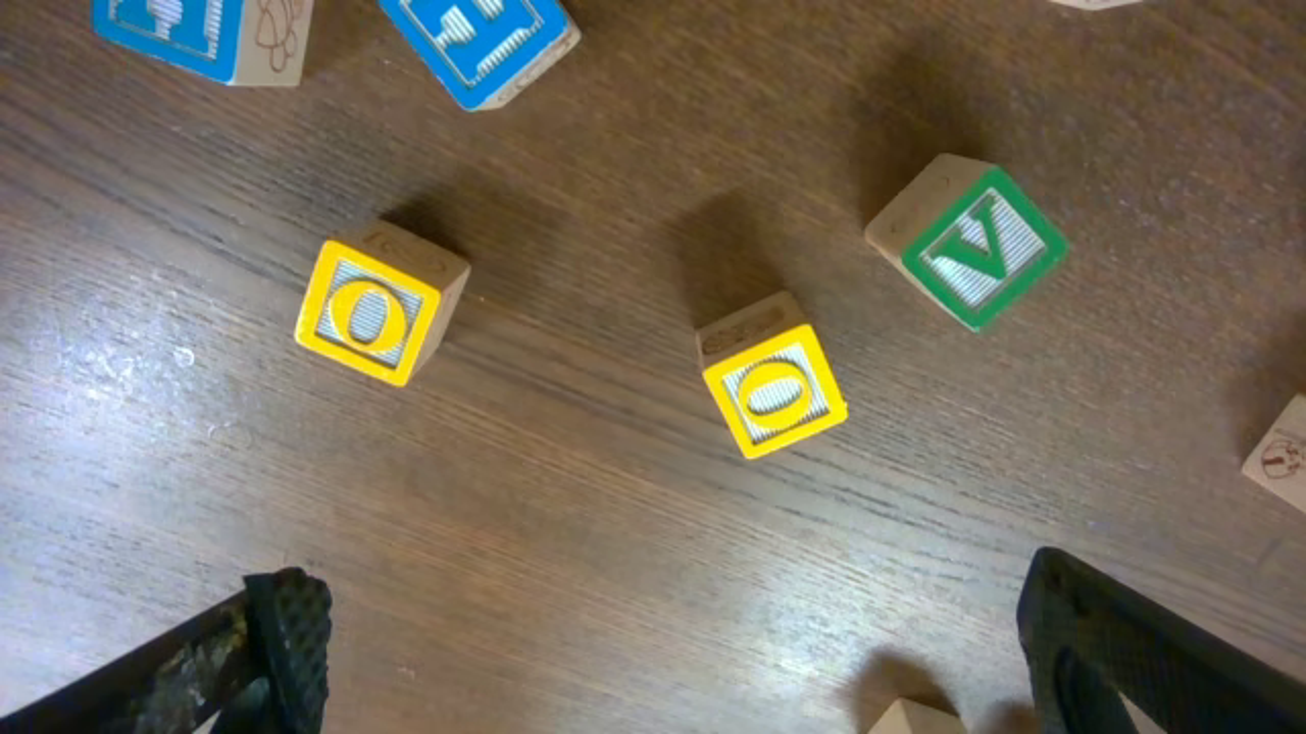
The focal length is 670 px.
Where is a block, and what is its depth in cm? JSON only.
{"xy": [964, 233], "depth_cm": 15.6}
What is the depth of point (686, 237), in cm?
18.8
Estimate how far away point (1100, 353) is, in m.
0.200
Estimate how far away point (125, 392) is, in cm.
20.9
